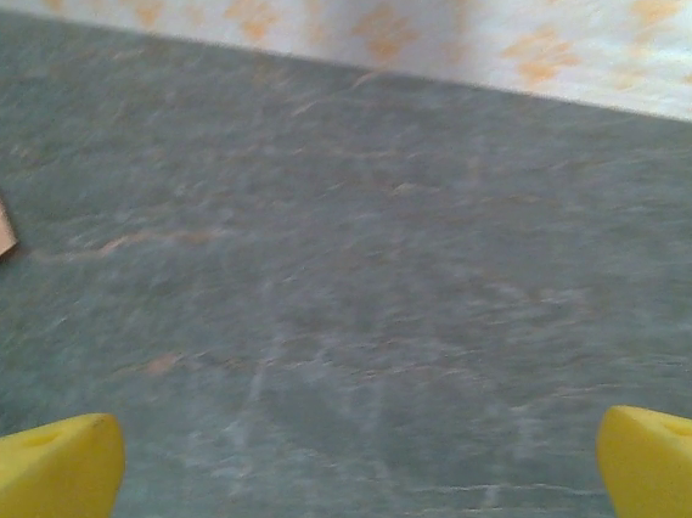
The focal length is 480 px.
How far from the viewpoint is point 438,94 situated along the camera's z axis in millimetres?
435

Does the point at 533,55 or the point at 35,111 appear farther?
the point at 35,111

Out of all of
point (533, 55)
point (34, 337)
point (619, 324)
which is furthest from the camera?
point (533, 55)

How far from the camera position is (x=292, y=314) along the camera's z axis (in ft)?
0.99

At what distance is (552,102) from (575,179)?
10.0cm

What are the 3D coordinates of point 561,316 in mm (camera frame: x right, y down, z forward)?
(130, 35, 285)

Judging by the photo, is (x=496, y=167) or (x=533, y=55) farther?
(x=533, y=55)

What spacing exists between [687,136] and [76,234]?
488 millimetres

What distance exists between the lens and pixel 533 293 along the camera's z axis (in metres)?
0.30

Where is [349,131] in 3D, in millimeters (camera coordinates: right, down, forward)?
(3, -110, 409)

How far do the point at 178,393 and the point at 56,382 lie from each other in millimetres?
76

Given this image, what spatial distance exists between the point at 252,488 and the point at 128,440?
2.98 inches

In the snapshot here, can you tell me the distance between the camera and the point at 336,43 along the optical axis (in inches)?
18.39

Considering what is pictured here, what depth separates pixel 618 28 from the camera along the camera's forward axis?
36.0 cm

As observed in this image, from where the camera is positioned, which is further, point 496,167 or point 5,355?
point 496,167

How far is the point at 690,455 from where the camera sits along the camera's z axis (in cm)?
6.9

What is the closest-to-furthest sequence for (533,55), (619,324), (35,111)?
(619,324) < (533,55) < (35,111)

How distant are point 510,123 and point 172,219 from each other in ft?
0.95

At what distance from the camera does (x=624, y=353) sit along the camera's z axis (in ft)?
0.88

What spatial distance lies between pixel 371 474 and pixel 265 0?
1.433 ft

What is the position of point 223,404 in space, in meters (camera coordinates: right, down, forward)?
(-0.069, 0.081, 0.268)

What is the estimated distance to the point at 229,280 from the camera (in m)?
0.32

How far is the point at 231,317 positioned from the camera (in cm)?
30.2
